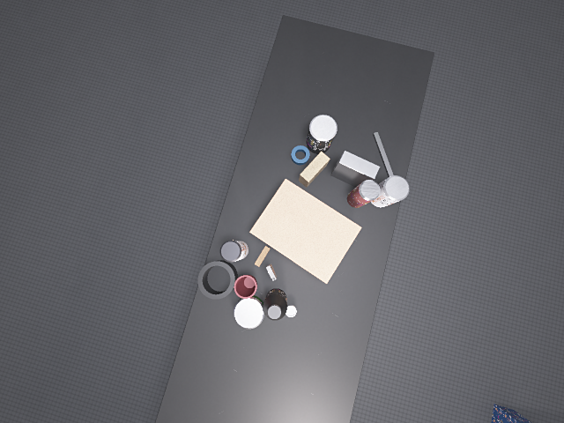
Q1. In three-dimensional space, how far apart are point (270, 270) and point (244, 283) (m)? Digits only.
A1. 0.110

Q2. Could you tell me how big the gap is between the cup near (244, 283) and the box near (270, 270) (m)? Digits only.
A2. 0.038

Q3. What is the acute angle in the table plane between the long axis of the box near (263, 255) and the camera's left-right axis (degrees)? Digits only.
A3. 59

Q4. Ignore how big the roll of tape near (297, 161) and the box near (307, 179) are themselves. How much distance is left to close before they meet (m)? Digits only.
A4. 0.019

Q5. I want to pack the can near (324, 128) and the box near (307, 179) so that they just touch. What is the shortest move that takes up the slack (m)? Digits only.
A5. 0.015

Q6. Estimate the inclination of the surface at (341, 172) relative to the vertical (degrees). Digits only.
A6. 0

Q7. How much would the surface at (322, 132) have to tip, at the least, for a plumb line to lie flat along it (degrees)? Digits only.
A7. 90

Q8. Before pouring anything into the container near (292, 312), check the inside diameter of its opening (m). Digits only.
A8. 0.028

